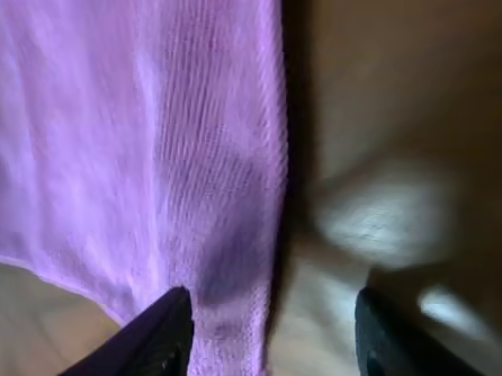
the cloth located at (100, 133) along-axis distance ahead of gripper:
6.9 cm
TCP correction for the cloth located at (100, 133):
7.0 cm to the left, 2.8 cm up
